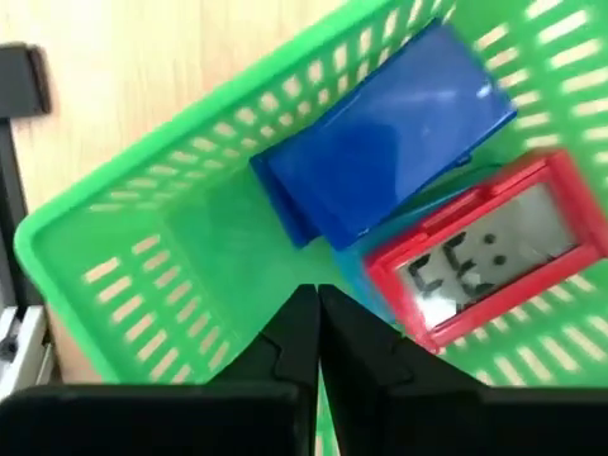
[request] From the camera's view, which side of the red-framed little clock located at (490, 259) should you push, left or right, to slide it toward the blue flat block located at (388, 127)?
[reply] right
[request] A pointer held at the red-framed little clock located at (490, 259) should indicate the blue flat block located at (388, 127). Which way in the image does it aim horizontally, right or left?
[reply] left
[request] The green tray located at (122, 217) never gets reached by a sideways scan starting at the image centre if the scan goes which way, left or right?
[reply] right
